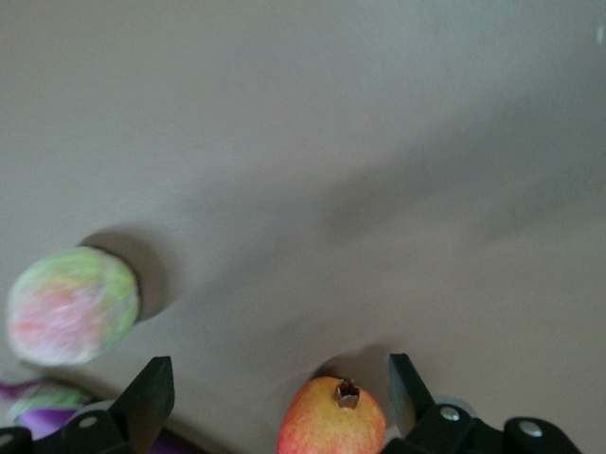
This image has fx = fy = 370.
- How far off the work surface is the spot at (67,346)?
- 60 mm
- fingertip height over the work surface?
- 102 mm
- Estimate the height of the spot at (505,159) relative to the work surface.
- 0 mm
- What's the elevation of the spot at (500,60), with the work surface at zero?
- 0 mm
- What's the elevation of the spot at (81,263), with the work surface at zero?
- 41 mm
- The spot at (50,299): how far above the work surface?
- 59 mm
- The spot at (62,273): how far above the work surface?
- 50 mm
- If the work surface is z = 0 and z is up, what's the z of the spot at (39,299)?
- 61 mm
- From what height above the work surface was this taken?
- 239 mm
